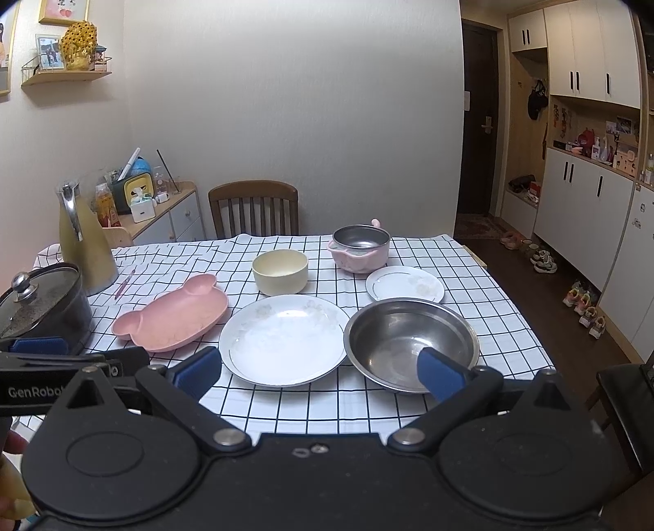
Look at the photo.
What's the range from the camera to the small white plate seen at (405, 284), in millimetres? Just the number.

599

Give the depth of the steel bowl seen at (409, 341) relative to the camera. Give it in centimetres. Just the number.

46.2

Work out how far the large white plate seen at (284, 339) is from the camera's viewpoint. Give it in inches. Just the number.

18.7

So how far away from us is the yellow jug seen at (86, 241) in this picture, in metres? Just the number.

0.567

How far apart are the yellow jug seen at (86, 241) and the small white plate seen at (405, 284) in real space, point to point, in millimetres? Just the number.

738

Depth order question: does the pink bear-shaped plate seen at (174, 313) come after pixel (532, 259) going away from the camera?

no

